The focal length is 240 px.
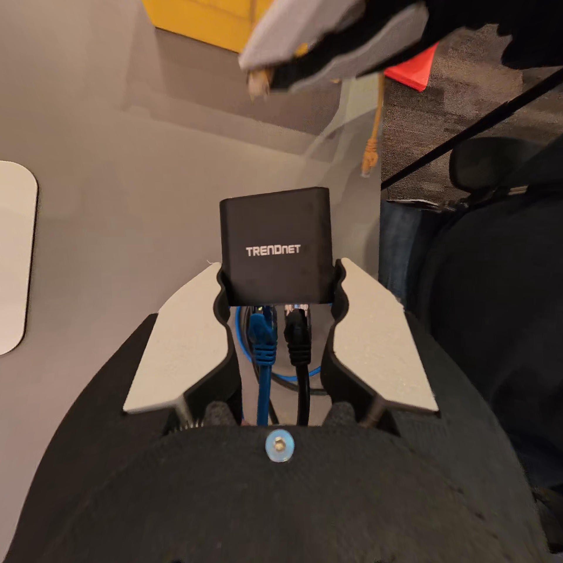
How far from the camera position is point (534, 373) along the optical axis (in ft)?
0.77

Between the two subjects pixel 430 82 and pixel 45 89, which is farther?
pixel 430 82

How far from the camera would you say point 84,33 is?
0.30 meters

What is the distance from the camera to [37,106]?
29.0cm

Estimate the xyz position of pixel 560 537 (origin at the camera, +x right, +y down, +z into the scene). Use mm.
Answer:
(505, 463, 427)

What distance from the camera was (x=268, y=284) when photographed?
0.11 metres

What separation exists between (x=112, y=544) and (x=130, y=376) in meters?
0.04

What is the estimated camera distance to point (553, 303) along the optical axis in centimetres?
22.0

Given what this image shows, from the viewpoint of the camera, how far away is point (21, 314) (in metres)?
0.28

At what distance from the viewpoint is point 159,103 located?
315mm

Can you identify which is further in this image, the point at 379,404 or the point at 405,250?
the point at 405,250

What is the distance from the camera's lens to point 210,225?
320 mm

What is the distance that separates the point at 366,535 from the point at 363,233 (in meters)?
0.35

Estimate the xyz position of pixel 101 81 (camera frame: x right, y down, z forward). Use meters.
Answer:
(-0.232, -0.256, 0.304)

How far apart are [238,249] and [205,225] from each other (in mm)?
233

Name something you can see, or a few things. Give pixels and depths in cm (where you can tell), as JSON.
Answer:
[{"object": "yellow sheet", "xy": [198, 18], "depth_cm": 29.3}, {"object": "black cord", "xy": [298, 338]}, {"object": "blue cord", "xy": [262, 338]}, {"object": "black chair", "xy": [487, 170], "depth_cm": 31.6}, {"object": "small black switch", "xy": [275, 243], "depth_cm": 10.6}, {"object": "grey table", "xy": [122, 182], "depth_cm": 30.3}]

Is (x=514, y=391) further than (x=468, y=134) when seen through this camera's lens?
No

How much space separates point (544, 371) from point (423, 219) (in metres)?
0.26
